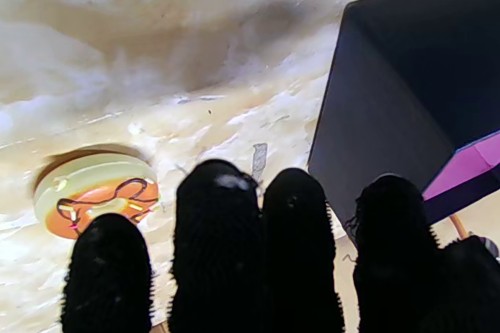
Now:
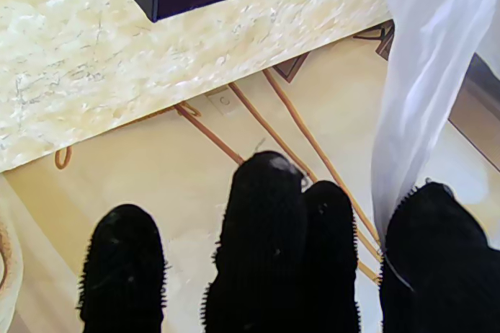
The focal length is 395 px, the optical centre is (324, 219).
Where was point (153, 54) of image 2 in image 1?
hidden
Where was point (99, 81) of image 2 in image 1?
hidden
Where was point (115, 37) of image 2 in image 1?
hidden
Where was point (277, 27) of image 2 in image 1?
hidden
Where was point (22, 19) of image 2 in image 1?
hidden
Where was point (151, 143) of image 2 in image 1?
hidden
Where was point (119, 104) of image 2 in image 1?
hidden
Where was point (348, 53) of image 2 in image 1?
out of view
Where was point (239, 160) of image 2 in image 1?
hidden
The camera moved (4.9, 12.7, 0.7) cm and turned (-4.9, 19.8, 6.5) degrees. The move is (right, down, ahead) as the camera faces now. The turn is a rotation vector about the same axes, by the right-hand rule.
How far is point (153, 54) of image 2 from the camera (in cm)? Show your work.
Same point in image 1: hidden, so can't triangulate
Depth by eye ≈ 39.2 cm
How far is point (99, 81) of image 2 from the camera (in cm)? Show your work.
Same point in image 1: hidden, so can't triangulate
Depth by eye ≈ 36.9 cm
